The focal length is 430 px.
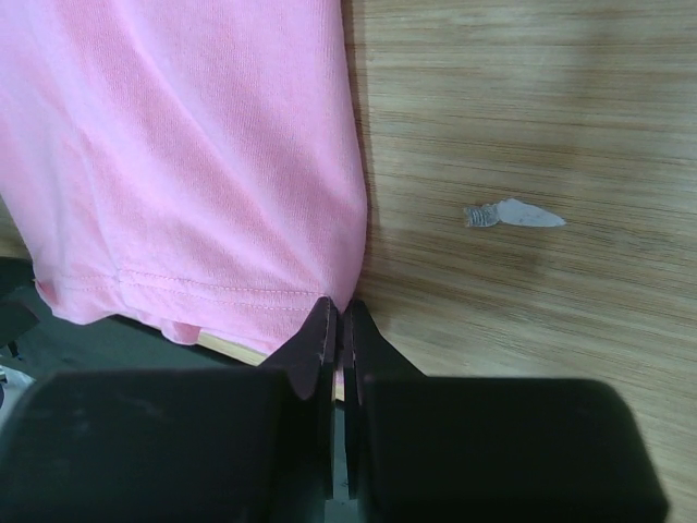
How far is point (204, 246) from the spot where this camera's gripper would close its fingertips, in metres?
0.060

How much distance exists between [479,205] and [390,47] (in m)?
0.047

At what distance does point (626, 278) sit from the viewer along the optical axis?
105 mm

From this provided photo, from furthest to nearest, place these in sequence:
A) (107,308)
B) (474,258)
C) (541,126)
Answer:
(107,308) > (474,258) > (541,126)

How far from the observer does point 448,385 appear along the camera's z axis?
3.4 centimetres

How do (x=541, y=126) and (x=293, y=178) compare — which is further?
(x=293, y=178)

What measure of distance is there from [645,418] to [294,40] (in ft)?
0.470

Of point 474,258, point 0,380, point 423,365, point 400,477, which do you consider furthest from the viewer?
point 0,380

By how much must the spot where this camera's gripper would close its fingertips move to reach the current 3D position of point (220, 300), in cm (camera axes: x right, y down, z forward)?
(-4.9, -0.2, 2.0)

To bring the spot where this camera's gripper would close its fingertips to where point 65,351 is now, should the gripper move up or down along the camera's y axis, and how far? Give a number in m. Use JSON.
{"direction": "down", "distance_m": 0.045}

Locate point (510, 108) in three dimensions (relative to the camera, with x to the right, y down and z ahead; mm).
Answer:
(38, -36, 100)

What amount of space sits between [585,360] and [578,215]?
0.044 m

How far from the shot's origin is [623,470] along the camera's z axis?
30mm

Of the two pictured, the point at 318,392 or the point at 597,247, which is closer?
the point at 318,392

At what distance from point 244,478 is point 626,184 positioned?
102mm

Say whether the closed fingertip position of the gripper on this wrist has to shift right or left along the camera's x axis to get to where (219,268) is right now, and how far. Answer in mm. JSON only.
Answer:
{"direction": "left", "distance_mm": 48}

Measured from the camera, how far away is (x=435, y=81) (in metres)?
0.105

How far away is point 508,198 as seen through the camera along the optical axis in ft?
0.361

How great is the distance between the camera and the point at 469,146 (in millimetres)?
109

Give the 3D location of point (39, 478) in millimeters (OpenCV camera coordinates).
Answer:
(-22, 15, 30)

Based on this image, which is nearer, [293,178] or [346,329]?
[346,329]

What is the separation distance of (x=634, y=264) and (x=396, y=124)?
6.9 centimetres

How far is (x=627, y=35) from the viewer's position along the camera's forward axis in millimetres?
85

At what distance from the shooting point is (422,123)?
4.40 inches

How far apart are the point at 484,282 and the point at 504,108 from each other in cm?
4.8

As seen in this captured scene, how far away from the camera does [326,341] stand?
0.339ft

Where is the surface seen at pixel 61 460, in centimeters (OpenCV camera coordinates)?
(-2.1, 1.4, 3.0)
